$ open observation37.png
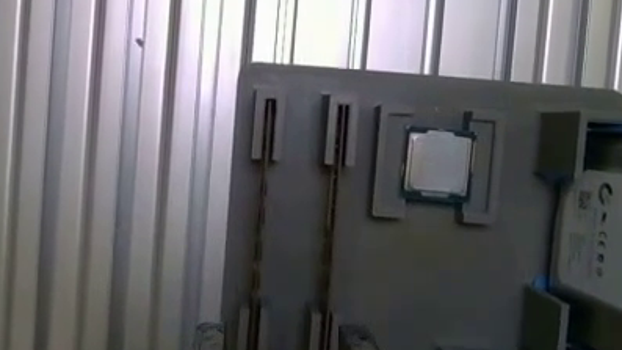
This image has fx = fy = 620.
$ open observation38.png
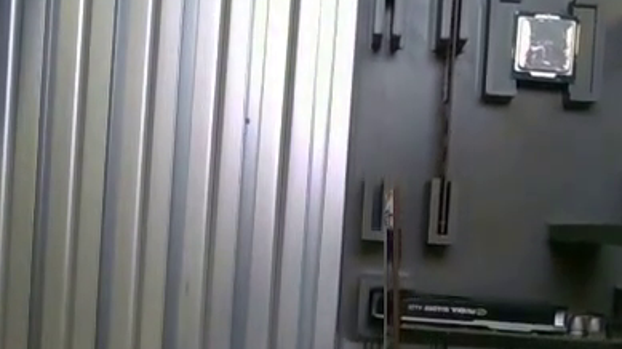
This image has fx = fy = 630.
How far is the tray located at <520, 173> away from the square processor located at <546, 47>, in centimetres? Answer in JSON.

{"estimate_cm": 6.9}

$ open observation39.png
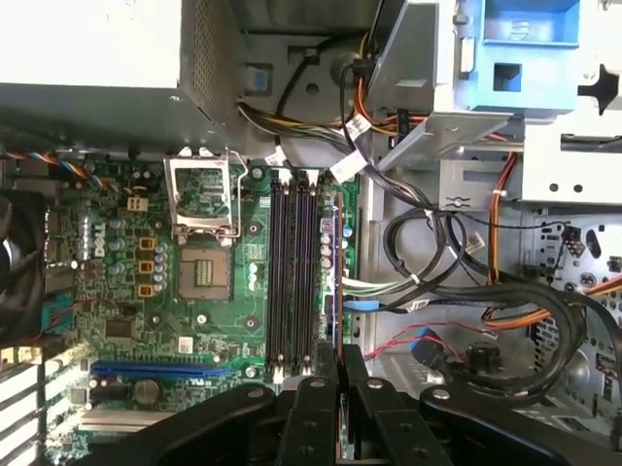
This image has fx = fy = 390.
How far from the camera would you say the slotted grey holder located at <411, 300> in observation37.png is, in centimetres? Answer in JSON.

{"estimate_cm": 32.7}

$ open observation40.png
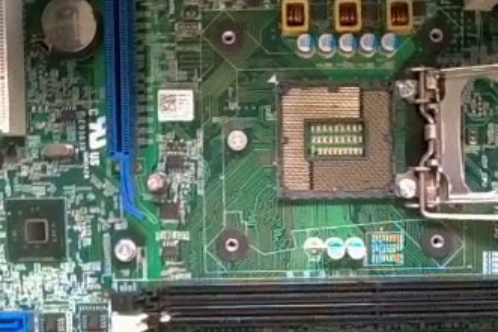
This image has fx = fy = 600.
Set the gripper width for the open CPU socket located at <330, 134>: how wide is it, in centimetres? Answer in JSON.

{"estimate_cm": 4.1}

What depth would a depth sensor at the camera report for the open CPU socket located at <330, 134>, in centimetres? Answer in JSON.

{"estimate_cm": 21.6}

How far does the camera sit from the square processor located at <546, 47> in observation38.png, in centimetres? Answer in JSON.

{"estimate_cm": 34.4}

